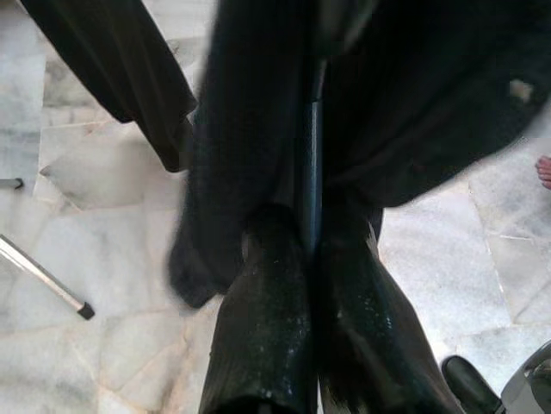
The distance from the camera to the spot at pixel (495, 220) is 83.6 centimetres.
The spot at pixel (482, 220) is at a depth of 83.8 centimetres.
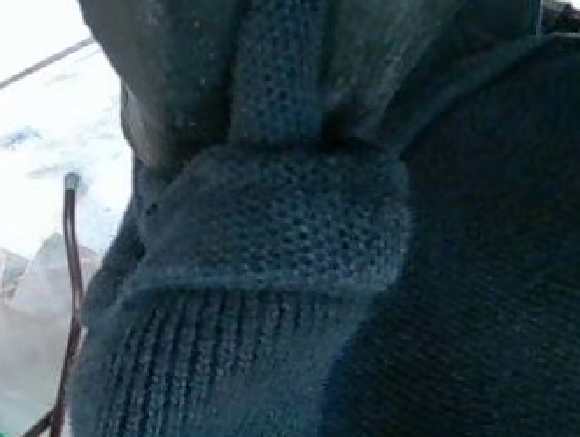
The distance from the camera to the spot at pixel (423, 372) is 9.4 centimetres.
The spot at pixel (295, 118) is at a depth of 6.1 centimetres.
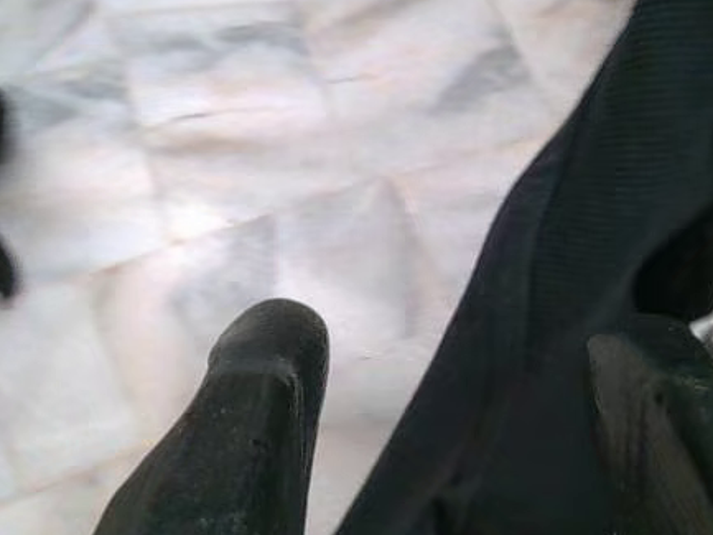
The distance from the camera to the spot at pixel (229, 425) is 6.6 centimetres.
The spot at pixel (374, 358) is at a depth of 83.0 centimetres.
